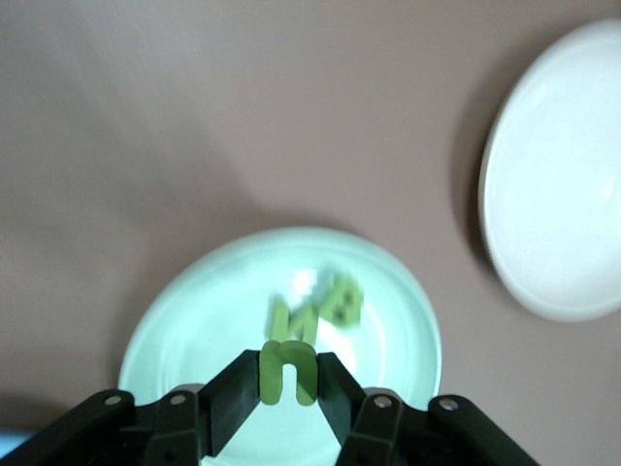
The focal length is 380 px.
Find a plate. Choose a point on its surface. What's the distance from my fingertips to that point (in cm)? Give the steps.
Where the fingertips would meet: pixel (289, 379), depth ~ 16.4 cm
Plate: pixel (550, 174), depth ~ 28.0 cm
Forward = object depth - fingertip depth = 28.0 - 16.4 = 11.6 cm
Right of the fingertips ~ 18.8 cm
Down from the fingertips ~ -10.9 cm
Straight-line distance = sqrt(forward**2 + right**2 + down**2) = sqrt(11.6**2 + 18.8**2 + (-10.9)**2) = 24.6 cm
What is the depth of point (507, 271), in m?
0.275
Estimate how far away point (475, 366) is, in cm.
29.8
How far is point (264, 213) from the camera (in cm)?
23.1
